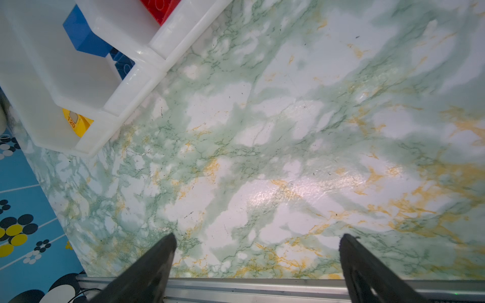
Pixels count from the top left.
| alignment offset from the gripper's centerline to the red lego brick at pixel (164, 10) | 10 centimetres to the left / 13 centimetres up. |
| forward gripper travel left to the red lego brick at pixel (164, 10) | 18 centimetres. |
